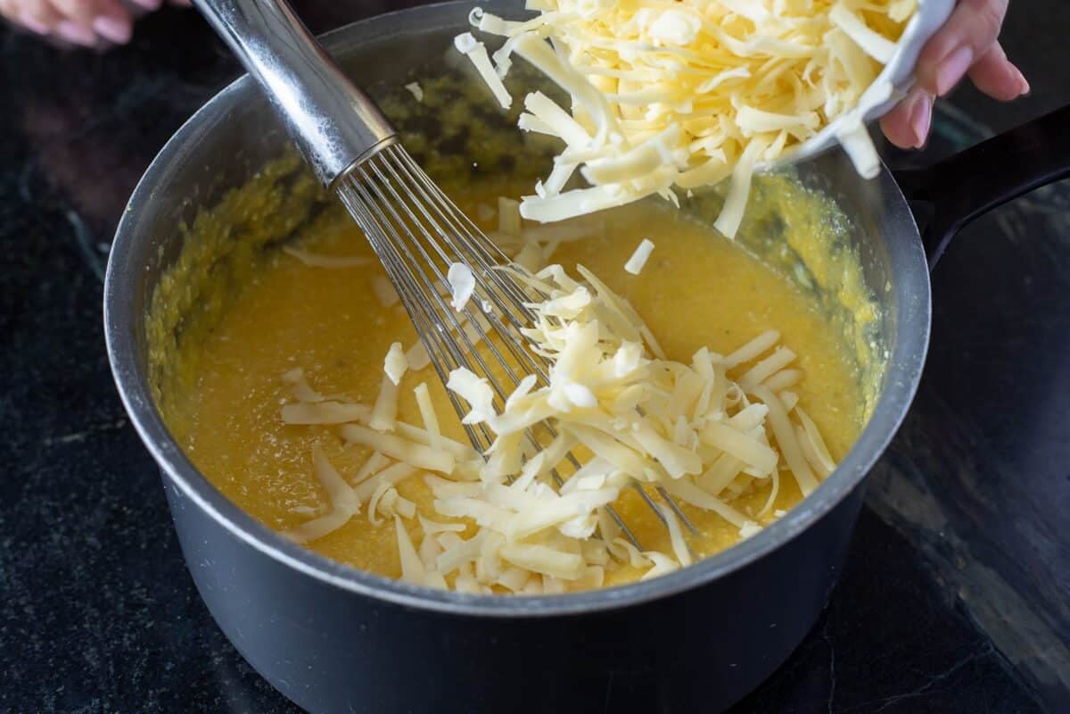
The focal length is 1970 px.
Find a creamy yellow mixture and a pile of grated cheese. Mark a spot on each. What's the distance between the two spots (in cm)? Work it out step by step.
Creamy yellow mixture: at (360, 338), depth ≈ 55.0 cm
Pile of grated cheese: at (594, 420), depth ≈ 46.7 cm
Gap in the image plane ≈ 6.6 cm
Depth gap = 55.0 - 46.7 = 8.3 cm
Total distance = √(gap in the image plane² + depth gap²) = √(6.6² + 8.3²) = 10.6 cm
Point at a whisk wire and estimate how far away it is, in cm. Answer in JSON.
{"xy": [424, 289], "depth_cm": 54.1}
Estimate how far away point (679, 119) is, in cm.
47.2
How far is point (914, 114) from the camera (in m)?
0.478
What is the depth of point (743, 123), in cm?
45.6
